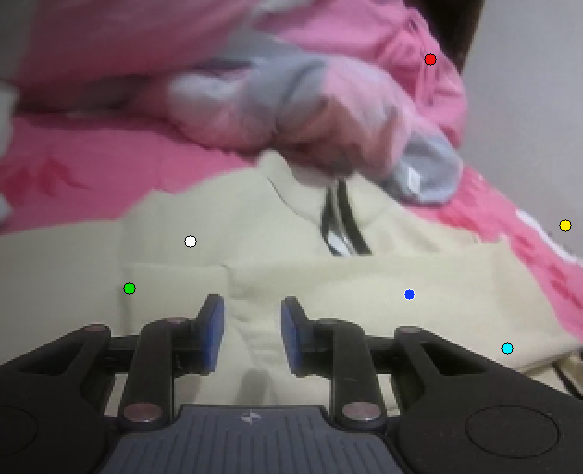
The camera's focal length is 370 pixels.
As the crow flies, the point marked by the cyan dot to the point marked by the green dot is 29.6 cm.
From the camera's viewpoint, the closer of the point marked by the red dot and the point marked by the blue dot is the point marked by the blue dot.
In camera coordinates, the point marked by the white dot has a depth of 25.8 cm.
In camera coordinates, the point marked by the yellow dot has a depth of 126.2 cm.
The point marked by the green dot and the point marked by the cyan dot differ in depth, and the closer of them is the point marked by the green dot.
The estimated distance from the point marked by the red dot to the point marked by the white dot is 84.2 cm.
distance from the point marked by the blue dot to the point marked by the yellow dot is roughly 143.6 cm
